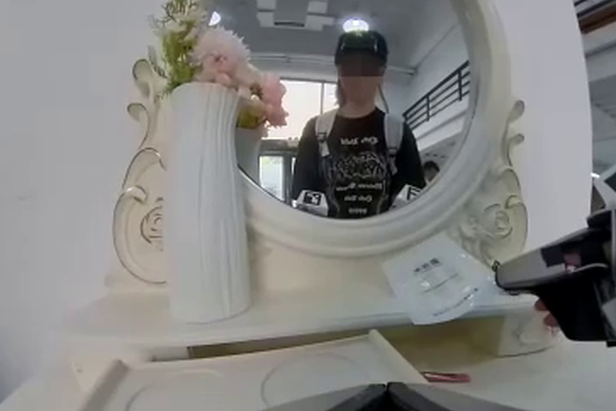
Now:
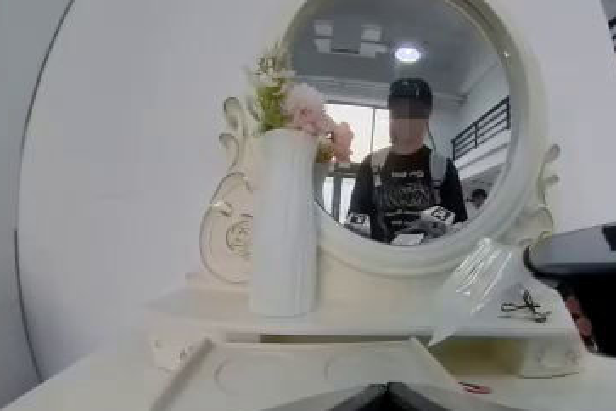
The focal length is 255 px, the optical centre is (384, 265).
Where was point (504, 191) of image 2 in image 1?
[464, 155]
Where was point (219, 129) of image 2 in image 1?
[127, 99]
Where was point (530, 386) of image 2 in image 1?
[510, 366]
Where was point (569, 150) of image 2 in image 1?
[532, 112]
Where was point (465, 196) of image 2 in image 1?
[422, 164]
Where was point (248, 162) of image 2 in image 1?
[161, 134]
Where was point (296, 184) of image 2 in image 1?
[211, 149]
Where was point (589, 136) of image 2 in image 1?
[552, 97]
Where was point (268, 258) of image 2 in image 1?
[184, 249]
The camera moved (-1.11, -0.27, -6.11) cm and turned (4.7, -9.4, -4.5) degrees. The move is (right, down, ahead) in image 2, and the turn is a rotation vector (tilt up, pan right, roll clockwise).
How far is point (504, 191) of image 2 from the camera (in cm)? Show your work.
In image 1: (464, 155)
Lens distortion: too large to triangulate
Estimated depth ≈ 43.2 cm
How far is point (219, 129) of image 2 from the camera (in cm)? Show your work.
In image 1: (127, 99)
Lens distortion: too large to triangulate
Estimated depth ≈ 34.5 cm
